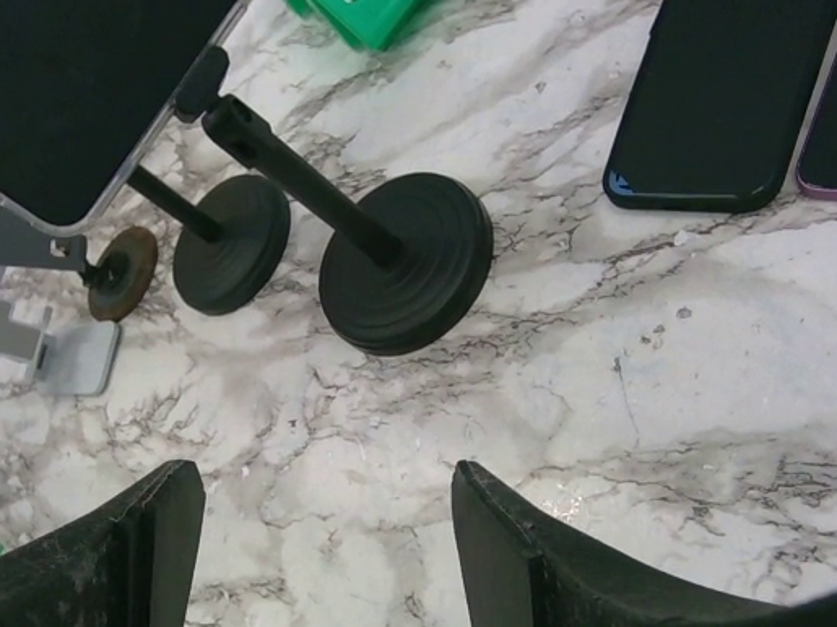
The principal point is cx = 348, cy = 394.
(1) Work out the vector from the gripper's fingertips to the dark phone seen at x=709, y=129, giving x, y, z in cm along the camera axes x right, y down, z forward.
Solution: (17.0, -14.0, 13.6)
